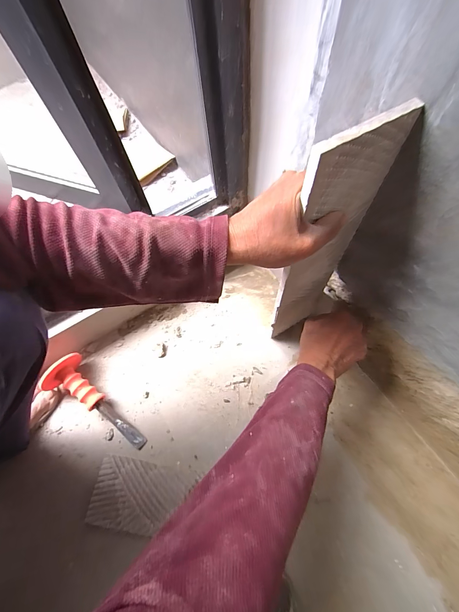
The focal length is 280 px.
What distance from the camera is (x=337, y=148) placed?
194mm

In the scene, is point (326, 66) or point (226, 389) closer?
point (326, 66)

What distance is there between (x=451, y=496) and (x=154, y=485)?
0.45 metres

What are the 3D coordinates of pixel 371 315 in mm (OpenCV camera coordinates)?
(215, 15, 421)

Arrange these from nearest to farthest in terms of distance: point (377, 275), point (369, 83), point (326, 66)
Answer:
point (369, 83), point (326, 66), point (377, 275)

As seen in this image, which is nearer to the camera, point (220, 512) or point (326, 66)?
point (220, 512)

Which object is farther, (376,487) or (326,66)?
(376,487)

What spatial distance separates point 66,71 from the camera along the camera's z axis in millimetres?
310

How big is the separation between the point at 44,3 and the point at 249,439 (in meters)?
0.46

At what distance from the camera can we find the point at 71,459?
1.550 ft

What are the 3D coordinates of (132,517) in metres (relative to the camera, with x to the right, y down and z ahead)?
(-0.146, 0.319, 0.426)

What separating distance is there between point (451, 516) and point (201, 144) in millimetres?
802

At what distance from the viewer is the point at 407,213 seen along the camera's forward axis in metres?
0.27

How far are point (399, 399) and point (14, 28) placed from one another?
68.2 cm

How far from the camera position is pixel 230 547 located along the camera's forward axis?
0.20 m

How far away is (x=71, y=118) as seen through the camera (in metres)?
0.35

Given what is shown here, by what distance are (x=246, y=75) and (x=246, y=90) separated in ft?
0.05

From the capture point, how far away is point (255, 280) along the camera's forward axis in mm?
601

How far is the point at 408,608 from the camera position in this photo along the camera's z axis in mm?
364

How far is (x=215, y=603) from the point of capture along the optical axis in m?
0.17

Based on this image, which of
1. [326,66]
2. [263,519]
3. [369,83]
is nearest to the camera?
[263,519]

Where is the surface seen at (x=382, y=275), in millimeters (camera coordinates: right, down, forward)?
(183, -36, 334)

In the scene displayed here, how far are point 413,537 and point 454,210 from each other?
1.473 ft
